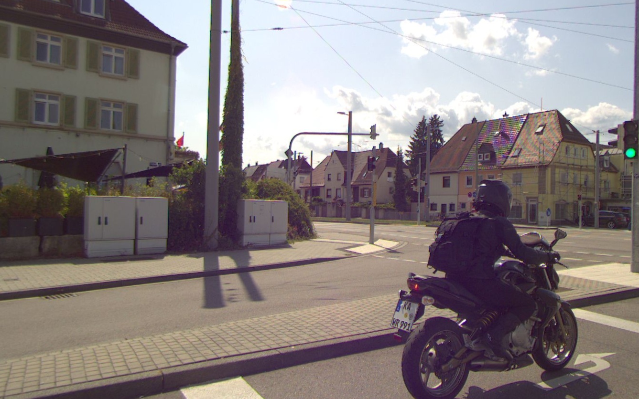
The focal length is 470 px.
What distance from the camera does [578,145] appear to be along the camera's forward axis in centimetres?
5230

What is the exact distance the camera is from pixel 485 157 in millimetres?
56318

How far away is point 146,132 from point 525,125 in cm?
4429

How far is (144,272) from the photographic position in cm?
952

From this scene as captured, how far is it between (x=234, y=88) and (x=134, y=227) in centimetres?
633

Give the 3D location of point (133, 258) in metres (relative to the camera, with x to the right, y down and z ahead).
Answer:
(-4.48, 1.36, 11.48)

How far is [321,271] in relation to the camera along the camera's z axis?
986 cm

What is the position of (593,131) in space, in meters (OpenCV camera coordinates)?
(26.44, -6.27, 44.69)

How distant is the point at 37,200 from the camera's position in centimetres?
1189

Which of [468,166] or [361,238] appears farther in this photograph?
[468,166]

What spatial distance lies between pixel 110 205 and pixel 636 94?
12.6m

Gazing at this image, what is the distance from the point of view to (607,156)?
57.1 meters

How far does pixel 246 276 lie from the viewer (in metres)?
9.51

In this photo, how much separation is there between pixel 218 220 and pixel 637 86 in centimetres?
1191

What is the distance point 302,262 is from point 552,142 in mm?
46676

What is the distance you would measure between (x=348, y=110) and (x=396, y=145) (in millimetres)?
29556

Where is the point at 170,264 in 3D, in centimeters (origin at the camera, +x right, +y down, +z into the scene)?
(-327, 137, 1044)

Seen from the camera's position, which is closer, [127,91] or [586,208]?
[127,91]

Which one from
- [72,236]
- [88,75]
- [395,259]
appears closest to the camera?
[395,259]

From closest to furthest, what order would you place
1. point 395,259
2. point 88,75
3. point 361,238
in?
point 395,259, point 361,238, point 88,75

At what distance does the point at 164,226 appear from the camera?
1355 cm

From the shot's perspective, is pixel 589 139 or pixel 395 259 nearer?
pixel 395 259

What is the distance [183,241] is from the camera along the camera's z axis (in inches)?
553
